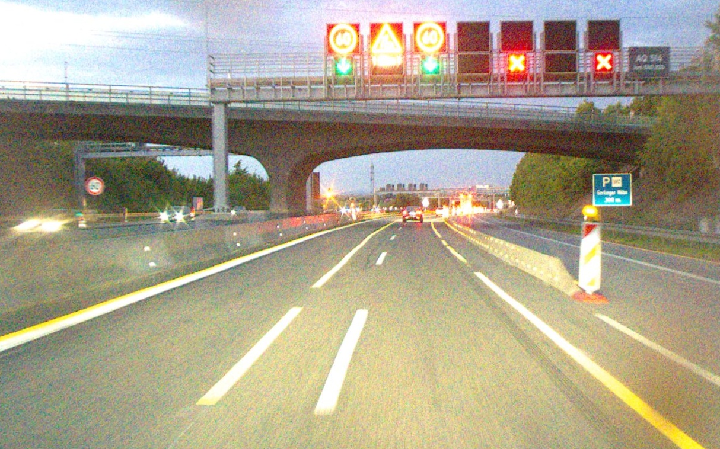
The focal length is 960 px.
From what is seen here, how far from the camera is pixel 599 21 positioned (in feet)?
128

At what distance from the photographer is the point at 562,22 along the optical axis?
3920 centimetres

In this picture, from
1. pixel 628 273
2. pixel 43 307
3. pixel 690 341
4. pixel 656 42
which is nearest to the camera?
pixel 690 341

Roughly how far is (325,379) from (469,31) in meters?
32.4

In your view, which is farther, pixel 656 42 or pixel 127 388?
pixel 656 42

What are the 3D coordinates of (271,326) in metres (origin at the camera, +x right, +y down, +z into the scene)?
(-1.13, 1.25, 12.49)

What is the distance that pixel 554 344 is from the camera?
10.9m

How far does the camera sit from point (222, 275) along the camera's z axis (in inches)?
831

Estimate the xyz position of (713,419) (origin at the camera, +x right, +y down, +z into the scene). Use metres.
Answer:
(2.63, 1.38, 7.01)

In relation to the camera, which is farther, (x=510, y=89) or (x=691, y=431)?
(x=510, y=89)

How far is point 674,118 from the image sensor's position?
6186 centimetres

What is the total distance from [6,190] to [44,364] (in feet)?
243

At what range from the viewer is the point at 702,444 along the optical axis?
244 inches

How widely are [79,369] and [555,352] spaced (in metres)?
4.89

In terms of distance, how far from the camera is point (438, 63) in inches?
1547

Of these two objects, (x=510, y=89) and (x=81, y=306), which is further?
(x=510, y=89)

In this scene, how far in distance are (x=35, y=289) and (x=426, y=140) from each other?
190 ft

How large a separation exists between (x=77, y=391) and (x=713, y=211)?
4377cm

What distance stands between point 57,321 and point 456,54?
28.7 metres

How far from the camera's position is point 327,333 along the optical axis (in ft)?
38.6

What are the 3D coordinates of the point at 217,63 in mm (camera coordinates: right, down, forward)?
(-5924, -6436, 40380)

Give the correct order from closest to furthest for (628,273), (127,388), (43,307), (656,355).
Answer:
(127,388)
(656,355)
(43,307)
(628,273)

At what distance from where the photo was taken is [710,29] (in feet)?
208
